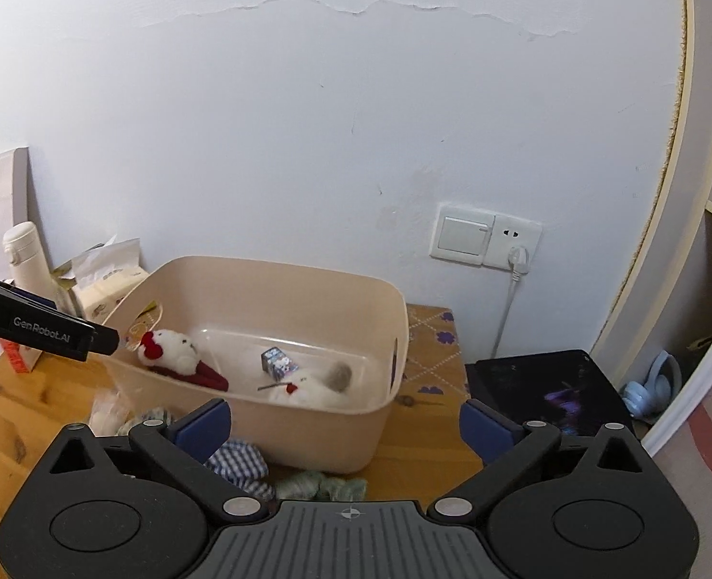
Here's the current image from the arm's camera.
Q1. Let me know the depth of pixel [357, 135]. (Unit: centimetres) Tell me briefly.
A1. Pixel [357, 135] sits about 46.2 centimetres away.

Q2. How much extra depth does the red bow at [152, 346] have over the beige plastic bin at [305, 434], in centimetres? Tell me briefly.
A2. The red bow at [152, 346] is farther by 7.0 centimetres.

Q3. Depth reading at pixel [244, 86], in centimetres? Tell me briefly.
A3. The depth is 42.7 centimetres.

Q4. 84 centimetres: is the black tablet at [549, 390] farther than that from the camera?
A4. no

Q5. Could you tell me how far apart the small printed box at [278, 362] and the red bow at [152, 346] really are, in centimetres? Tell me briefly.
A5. That's roughly 14.6 centimetres.

